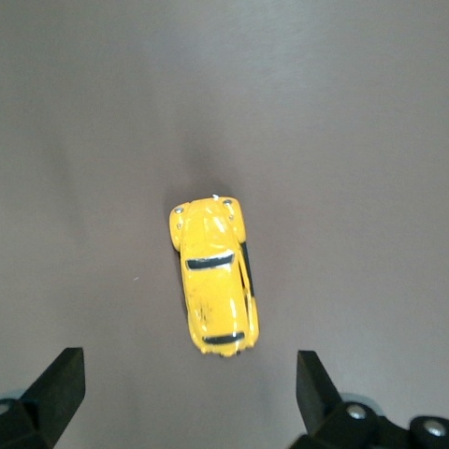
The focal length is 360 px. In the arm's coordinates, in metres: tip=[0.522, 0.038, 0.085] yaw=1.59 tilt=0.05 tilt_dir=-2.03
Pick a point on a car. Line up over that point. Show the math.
Car: at (215, 288)
Spot straight below the gripper: (202, 315)
Offset right in the picture ≈ 0.008 m
Offset up in the picture ≈ 0.017 m
Picture right, in the arm's axes = (cos(yaw), sin(yaw)) = (cos(1.59), sin(1.59)) = (-0.019, 1.000)
Picture up, in the arm's axes = (-sin(yaw), cos(yaw)) = (-1.000, -0.019)
Move = offset right × picture right + offset up × picture up = 0.008 × (-0.019, 1.000) + 0.017 × (-1.000, -0.019) = (-0.017, 0.008) m
Target = tip + move = (0.522, 0.038) + (-0.017, 0.008) = (0.505, 0.046) m
Distance to move = √((-0.017)² + 0.008²) = 0.019 m
Lined up before the move (within 0.02 m)? 0.019 < 0.02, so yes
